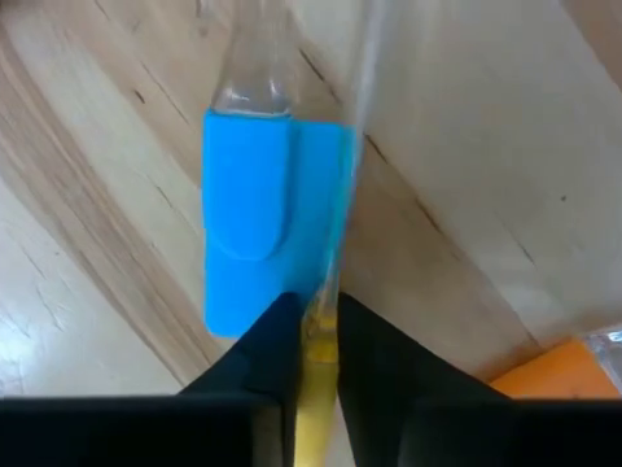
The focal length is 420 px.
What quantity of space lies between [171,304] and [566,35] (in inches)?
3.53

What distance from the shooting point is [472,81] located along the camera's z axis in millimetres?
74

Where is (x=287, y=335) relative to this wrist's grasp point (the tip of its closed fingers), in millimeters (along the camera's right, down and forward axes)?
(-6, -1, -32)

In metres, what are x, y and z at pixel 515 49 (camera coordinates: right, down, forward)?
(0.034, -0.030, 0.072)

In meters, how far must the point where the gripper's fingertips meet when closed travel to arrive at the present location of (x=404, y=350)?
0.039

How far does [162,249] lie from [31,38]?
0.046 metres

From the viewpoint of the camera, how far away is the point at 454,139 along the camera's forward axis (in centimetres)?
7.7

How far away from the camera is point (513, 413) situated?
0.123 feet

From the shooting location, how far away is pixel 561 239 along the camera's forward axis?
83mm

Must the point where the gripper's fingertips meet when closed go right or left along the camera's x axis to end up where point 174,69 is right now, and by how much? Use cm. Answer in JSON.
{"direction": "left", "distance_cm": 2.6}

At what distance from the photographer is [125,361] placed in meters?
0.097

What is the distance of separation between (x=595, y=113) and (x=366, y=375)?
60mm

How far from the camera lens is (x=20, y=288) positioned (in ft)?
0.300

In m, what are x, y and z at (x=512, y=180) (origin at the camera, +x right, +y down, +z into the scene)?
(0.036, -0.010, 0.079)

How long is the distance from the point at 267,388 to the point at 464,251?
48mm

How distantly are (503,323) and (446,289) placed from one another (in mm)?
15

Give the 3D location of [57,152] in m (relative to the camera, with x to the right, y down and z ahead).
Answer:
(-0.051, -0.016, 0.080)

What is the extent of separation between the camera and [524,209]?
0.081 metres

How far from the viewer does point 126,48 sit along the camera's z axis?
0.241 feet

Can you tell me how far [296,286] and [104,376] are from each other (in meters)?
0.055

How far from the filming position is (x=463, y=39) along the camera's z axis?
0.235 feet
